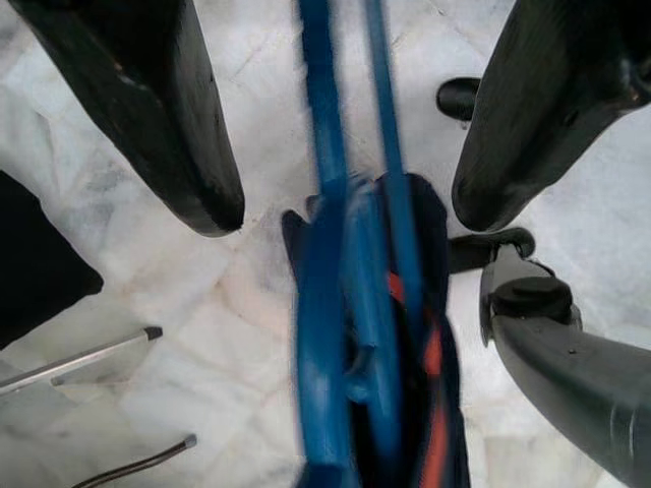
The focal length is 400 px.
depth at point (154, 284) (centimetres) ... 88.4
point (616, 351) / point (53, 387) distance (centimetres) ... 115.9
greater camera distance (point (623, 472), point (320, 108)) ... point (623, 472)
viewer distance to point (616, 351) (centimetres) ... 29.7
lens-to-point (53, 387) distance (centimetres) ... 99.0
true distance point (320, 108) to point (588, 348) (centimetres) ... 32.7
